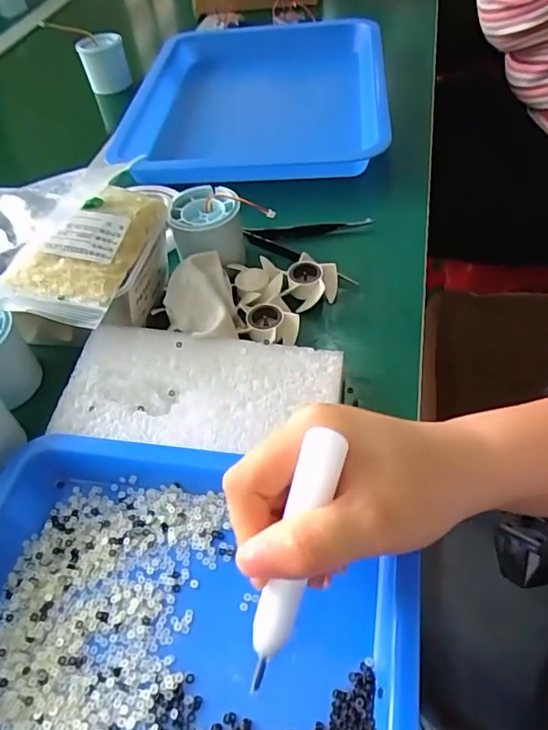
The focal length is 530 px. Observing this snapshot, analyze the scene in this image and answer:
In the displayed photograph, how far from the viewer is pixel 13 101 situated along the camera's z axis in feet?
3.865

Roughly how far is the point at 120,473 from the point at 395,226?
28.4 centimetres

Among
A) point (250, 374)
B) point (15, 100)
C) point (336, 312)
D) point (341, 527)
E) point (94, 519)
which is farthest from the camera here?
point (15, 100)

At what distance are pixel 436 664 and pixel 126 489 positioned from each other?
1.083ft

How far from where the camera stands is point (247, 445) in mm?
293

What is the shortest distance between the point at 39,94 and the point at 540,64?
961mm

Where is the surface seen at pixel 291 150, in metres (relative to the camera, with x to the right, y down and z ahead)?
(0.026, -0.307, 0.765)

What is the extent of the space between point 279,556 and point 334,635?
0.085 metres

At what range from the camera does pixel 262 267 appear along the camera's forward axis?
15.43 inches

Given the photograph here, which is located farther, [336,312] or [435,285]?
[435,285]

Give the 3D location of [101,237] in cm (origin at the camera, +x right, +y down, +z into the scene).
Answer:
(-10.8, -8.0, 33.5)

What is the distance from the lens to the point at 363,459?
0.191m

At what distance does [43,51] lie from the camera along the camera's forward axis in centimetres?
100.3

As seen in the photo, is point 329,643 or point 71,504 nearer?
point 329,643

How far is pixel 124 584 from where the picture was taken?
26.5cm

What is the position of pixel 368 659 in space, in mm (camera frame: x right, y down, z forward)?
(41, 128, 233)

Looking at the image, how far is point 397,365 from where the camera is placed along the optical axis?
351mm

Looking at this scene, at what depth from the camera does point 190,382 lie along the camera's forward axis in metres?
0.321

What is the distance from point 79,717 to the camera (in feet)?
0.752

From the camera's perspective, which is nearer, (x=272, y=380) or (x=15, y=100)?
(x=272, y=380)

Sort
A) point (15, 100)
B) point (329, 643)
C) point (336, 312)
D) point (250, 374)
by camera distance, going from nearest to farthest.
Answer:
point (329, 643)
point (250, 374)
point (336, 312)
point (15, 100)

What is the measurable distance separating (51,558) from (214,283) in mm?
192

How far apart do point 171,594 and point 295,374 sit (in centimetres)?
13.5
